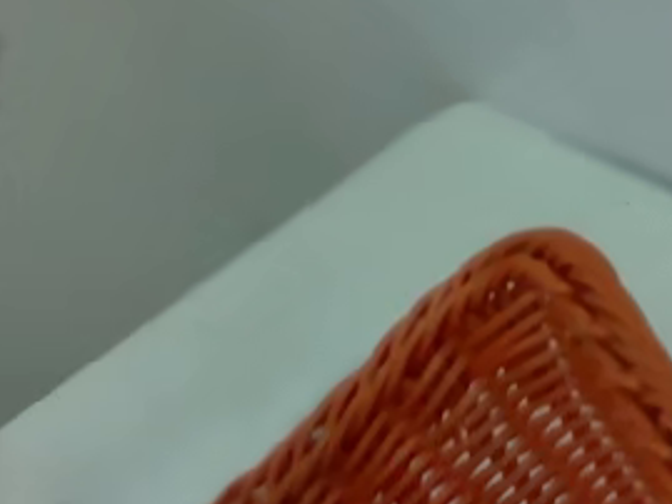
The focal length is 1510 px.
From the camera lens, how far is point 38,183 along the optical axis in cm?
112.4

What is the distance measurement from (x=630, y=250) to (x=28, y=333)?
0.55 meters

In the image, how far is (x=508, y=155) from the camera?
89.7 cm

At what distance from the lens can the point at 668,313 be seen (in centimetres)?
70.6

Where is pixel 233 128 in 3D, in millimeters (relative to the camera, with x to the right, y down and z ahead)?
(-79, -96, 1197)

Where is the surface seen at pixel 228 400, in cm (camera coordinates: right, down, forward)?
(-6.1, 8.4, 86.3)

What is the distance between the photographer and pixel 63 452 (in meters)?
0.91

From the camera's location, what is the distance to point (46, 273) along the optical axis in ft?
3.76

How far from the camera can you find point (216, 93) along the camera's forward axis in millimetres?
1183

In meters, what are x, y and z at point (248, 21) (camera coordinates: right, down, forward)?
(-0.066, -0.178, 1.191)

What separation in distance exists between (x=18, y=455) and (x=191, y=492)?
162 millimetres

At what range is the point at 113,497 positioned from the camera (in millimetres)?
846

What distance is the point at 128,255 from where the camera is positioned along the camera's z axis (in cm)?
117.7

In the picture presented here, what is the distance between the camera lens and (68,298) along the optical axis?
1.16 metres
